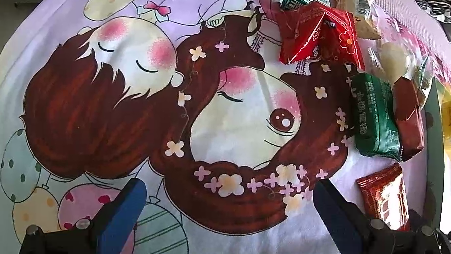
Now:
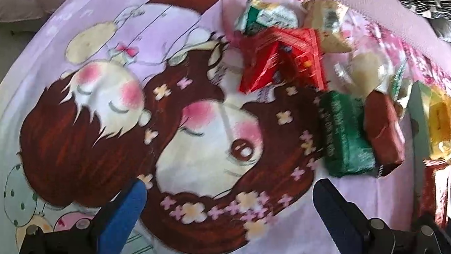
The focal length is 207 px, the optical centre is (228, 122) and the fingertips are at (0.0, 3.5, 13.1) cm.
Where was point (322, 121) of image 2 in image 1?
[354, 101]
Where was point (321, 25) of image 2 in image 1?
[353, 10]
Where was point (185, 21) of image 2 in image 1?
out of view
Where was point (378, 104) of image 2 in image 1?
[407, 90]
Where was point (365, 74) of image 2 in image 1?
[392, 62]
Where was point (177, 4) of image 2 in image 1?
out of view
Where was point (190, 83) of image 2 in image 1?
[228, 48]
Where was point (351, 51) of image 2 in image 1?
[380, 38]
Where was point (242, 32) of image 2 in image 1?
[280, 5]
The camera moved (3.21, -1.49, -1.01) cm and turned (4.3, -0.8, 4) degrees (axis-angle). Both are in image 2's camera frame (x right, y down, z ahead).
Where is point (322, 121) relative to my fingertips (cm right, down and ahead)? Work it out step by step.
In image 1: (354, 101)
Lens distortion: too large to triangulate
Estimated depth ≈ 17.7 cm
Right of the camera ≈ 8.7 cm
Down from the camera ≈ -0.1 cm
From the fingertips = (right, down, depth) - fingertips = (8.7, -0.1, 17.7) - (0.0, 3.5, 13.1) = (8.7, -3.6, 4.6) cm
If I closed now, would that point be between the fingertips? no
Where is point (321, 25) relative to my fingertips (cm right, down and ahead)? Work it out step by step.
In image 1: (353, 10)
Lens distortion: too large to triangulate
Estimated depth ≈ 19.2 cm
Right of the camera ≈ 10.3 cm
Down from the camera ≈ -10.7 cm
From the fingertips = (right, down, depth) - fingertips = (10.3, -10.7, 19.2) - (0.0, 3.5, 13.1) = (10.3, -14.2, 6.1) cm
If I closed now, would that point be between the fingertips? no
